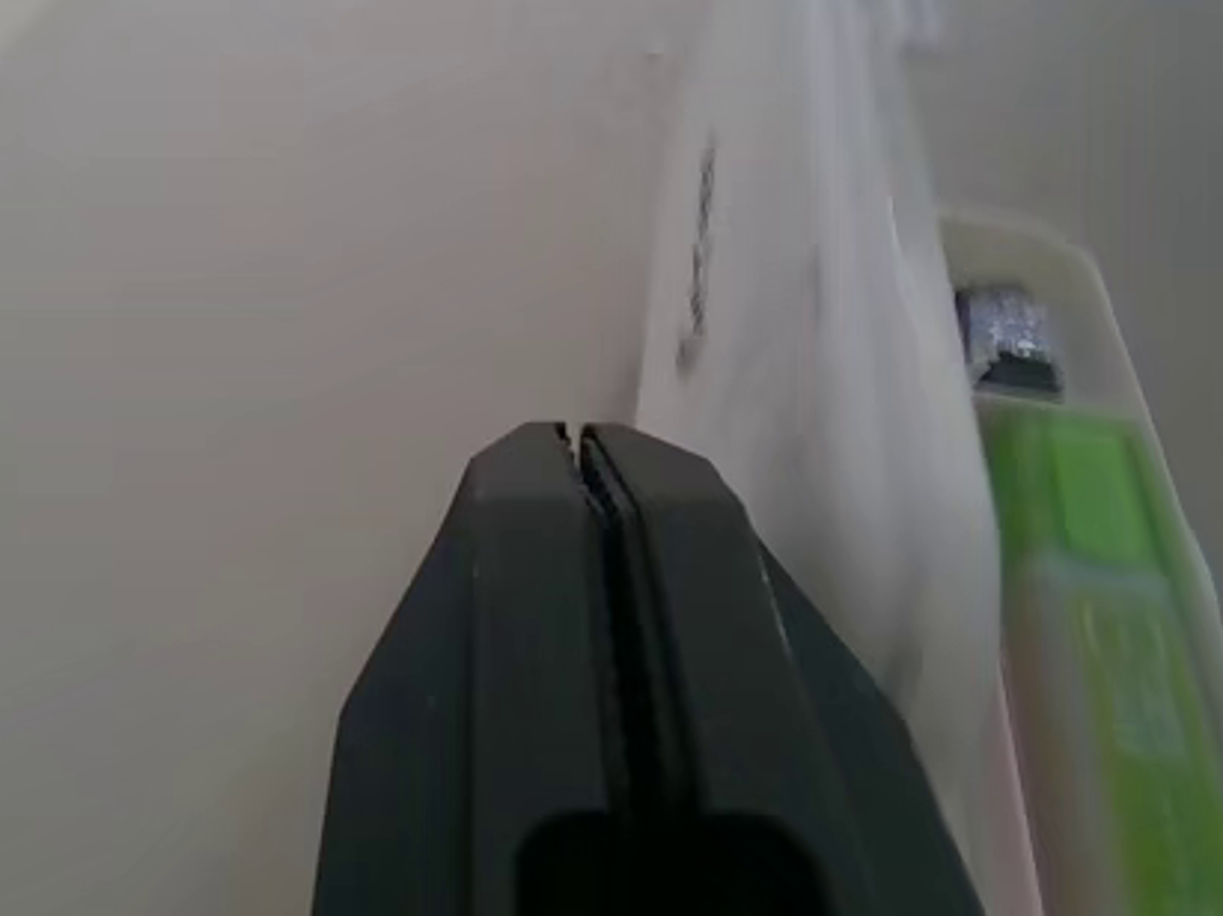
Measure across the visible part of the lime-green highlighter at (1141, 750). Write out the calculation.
Actual span: about 2.6 cm
Opposite edges: (1025, 777), (1213, 734)
Span in the image = sqrt((1213 - 1025)^2 + (777 - 734)^2) = 193 px
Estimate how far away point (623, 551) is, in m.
0.073
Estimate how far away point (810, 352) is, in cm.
10.6
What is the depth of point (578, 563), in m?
0.071
